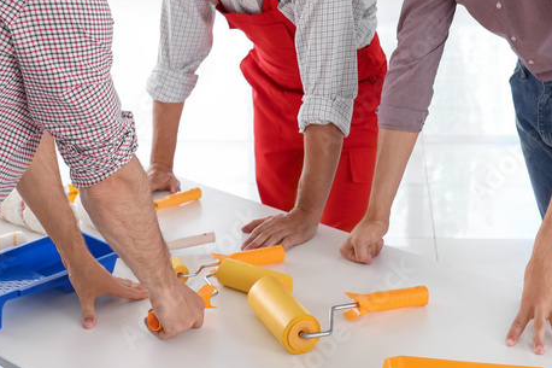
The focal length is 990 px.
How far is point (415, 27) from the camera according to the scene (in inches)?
80.6

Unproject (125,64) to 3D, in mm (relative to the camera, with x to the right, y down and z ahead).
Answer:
(-924, -734, 6036)

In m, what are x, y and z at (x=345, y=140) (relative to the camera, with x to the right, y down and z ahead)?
(0.18, -0.12, 2.62)

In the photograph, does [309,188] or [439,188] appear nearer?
[309,188]

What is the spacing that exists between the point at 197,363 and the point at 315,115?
80cm

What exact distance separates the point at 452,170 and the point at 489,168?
0.56 ft

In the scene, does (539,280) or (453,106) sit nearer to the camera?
(539,280)

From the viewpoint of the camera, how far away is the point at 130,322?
1673 mm

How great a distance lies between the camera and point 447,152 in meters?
4.67

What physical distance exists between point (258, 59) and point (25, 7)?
1.45 metres

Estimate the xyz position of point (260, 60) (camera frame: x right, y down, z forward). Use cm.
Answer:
(-4, -34, 269)

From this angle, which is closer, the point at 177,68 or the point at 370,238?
the point at 370,238

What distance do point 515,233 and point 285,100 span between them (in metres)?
1.44

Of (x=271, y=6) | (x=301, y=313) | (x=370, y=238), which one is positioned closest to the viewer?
(x=301, y=313)

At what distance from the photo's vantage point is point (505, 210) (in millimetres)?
3949

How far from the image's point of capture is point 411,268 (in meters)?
1.84

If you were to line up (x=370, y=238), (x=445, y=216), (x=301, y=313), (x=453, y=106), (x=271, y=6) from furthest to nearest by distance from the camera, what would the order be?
(x=453, y=106), (x=445, y=216), (x=271, y=6), (x=370, y=238), (x=301, y=313)

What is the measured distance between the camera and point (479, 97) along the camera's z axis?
18.3ft

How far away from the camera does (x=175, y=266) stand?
1812 millimetres

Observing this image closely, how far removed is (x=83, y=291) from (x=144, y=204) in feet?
0.93

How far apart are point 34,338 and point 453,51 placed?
17.8ft

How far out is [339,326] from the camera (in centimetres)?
164

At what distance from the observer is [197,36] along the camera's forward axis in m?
2.43
